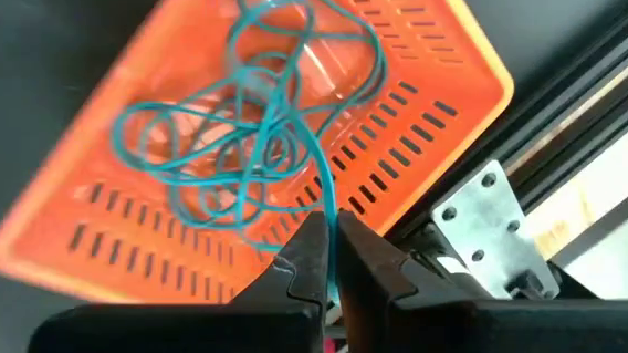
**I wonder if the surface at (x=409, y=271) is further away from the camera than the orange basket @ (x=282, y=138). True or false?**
false

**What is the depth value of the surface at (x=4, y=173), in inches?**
5.8 in

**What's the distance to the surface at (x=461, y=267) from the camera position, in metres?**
0.192 m

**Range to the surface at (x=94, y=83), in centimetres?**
14.5 cm

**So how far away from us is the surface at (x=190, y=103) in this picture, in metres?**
0.155 m

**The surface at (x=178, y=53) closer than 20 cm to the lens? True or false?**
true

